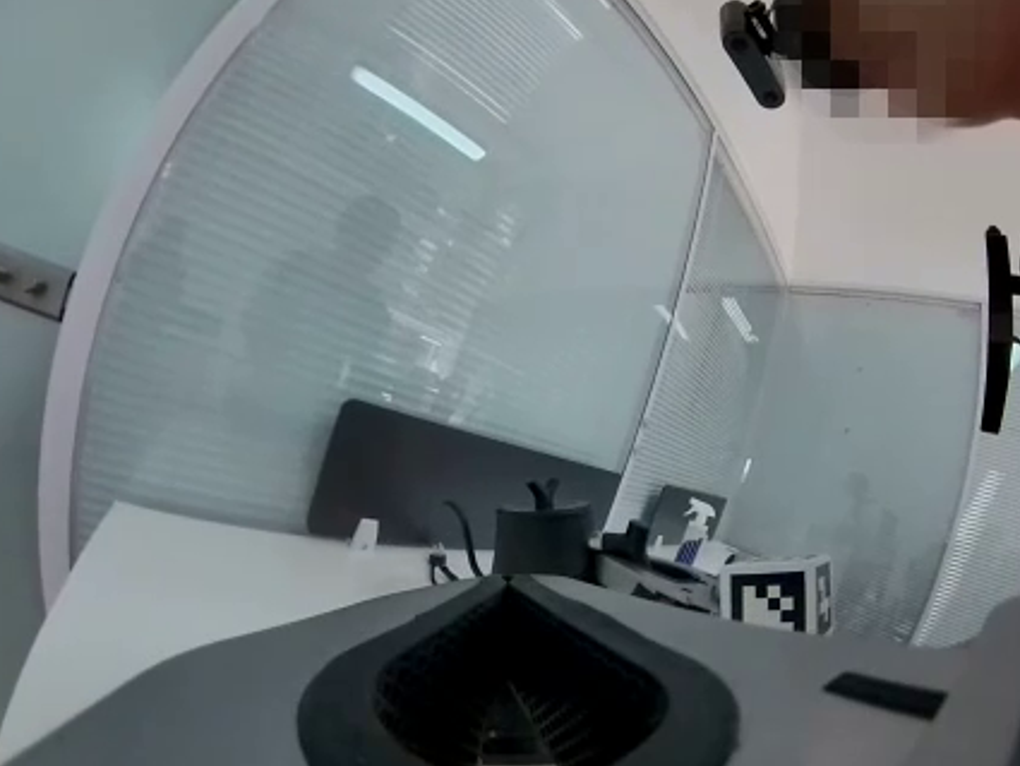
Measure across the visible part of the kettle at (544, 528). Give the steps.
True span ≈ 9.8 cm
Opposite edges: (494, 526), (590, 530)
Span in pixels = √((590 − 494)² + (530 − 526)²) = 96 px
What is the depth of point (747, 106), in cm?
130.6
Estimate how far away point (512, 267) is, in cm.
71.6
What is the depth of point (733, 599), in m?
0.226
